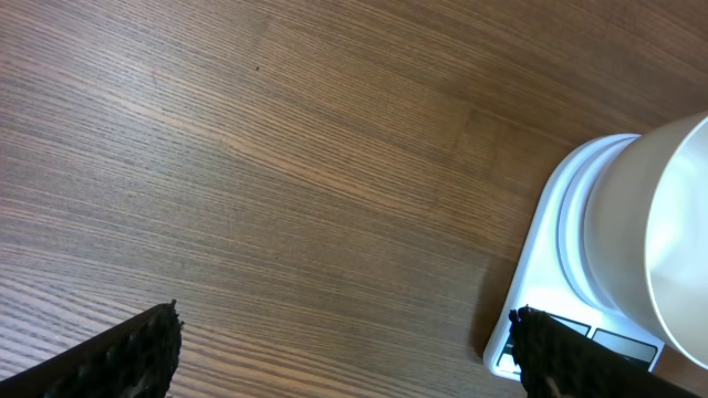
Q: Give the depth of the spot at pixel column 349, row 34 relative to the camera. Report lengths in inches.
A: 10.2 inches.
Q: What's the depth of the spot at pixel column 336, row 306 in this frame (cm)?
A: 26.9 centimeters.
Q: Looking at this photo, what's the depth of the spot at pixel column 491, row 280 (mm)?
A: 293 millimeters.
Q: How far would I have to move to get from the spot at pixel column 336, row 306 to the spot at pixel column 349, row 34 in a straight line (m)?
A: 0.201 meters.
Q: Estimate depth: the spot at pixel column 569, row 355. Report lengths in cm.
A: 7.7 centimeters.
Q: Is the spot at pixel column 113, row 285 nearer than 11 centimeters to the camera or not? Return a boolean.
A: False
